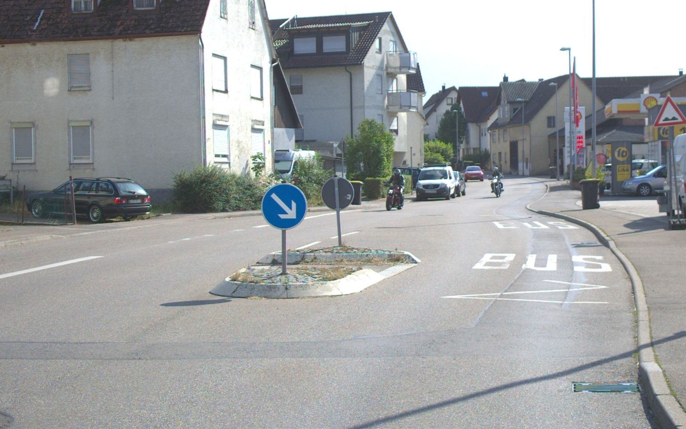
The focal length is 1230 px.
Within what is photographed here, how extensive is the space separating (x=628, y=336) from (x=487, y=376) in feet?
9.32

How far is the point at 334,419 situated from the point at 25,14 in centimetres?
4344

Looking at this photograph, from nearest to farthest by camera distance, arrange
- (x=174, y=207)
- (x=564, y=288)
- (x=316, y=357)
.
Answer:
(x=316, y=357) < (x=564, y=288) < (x=174, y=207)

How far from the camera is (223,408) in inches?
330

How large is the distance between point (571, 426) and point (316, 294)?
25.6ft

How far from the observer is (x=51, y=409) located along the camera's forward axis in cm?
841

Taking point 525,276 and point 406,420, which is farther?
point 525,276

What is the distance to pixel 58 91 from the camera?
156ft

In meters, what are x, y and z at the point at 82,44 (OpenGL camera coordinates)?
(-10.02, 6.48, -47.34)

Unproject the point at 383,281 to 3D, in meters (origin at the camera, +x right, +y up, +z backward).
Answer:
(0.56, -0.94, -17.32)

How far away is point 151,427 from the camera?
7.78 m

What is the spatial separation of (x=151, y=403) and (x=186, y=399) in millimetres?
261

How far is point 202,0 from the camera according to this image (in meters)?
47.1

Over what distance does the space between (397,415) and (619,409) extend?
1541 millimetres

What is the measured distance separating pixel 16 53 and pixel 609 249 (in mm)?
29703

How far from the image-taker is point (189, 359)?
1066 cm

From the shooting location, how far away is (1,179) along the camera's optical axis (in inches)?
1802

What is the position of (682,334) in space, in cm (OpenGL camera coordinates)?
(329, -115, -1197)

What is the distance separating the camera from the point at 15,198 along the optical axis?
4788 cm

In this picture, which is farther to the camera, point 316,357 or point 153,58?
point 153,58

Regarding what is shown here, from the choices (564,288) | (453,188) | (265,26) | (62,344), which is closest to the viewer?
(62,344)

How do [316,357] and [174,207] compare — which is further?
[174,207]

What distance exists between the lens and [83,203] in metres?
41.6
